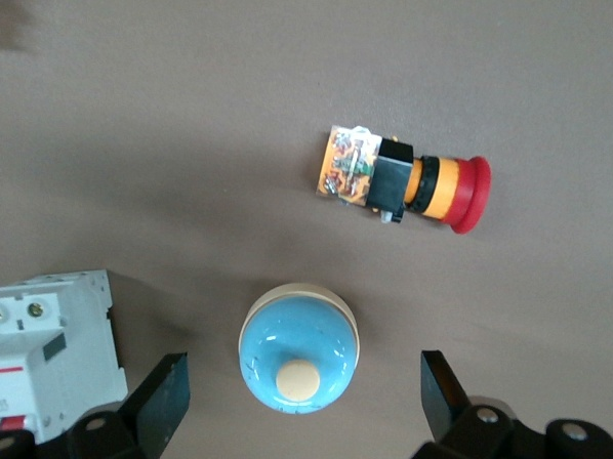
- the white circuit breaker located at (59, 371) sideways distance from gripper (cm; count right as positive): -10
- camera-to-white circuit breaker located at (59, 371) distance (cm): 17
